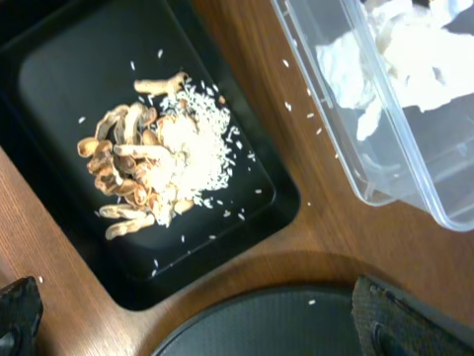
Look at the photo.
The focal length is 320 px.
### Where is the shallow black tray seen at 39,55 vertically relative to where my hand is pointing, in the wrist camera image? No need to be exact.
Shift 46 mm up to line up.

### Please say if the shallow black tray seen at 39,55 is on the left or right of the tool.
The answer is left.

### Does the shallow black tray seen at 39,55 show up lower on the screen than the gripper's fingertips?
No.

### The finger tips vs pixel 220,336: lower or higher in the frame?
The finger tips are higher in the frame.

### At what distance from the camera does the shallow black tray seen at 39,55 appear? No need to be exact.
284 mm from the camera.

